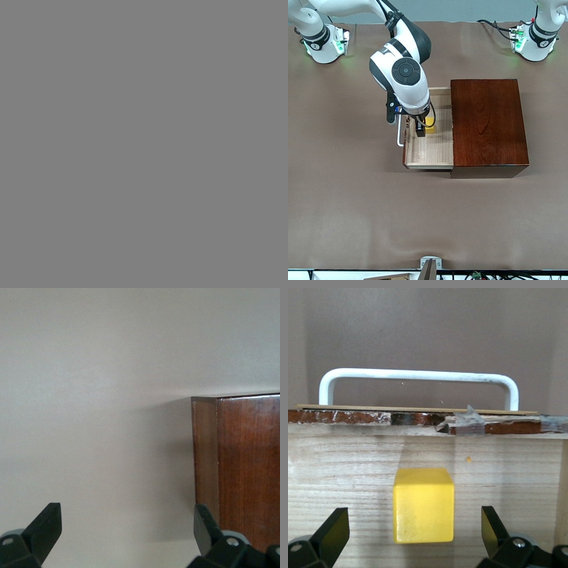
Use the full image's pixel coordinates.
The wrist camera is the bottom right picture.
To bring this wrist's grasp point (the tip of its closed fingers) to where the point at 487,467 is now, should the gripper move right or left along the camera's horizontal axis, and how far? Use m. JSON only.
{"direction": "right", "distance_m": 0.069}

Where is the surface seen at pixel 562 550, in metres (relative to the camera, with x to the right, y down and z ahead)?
(0.058, 0.053, 0.096)

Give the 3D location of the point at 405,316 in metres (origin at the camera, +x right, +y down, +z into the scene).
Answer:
(-0.030, -0.151, 0.304)

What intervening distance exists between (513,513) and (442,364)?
0.690 feet

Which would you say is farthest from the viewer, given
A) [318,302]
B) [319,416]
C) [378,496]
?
[318,302]

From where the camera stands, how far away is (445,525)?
0.583ft

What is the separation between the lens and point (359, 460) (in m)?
0.218

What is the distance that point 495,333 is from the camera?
1.034 feet

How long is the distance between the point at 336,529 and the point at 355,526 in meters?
0.107

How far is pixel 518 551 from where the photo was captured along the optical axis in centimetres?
9.7

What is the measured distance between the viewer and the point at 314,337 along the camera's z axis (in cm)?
30.1

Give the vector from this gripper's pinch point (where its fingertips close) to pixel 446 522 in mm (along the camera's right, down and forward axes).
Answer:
(24, 15, 14)

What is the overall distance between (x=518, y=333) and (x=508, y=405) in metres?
0.178

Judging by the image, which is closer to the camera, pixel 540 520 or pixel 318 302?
pixel 540 520

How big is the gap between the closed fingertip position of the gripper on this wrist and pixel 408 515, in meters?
0.016

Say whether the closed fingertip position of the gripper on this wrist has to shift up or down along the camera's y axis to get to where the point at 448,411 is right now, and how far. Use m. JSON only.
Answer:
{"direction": "up", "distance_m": 0.073}

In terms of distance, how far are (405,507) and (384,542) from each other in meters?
0.085

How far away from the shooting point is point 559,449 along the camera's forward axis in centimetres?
22.9

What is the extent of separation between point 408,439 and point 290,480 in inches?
4.77

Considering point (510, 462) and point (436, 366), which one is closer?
point (510, 462)

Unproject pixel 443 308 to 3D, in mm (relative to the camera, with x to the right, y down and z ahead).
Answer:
(22, -163, 305)

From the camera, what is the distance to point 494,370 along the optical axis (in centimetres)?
32.5

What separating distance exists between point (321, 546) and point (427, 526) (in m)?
0.085

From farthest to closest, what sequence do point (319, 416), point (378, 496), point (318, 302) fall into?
point (318, 302) > point (378, 496) > point (319, 416)

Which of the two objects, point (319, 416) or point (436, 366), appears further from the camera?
point (436, 366)

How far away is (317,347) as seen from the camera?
0.303 metres

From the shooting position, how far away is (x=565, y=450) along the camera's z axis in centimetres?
22.6
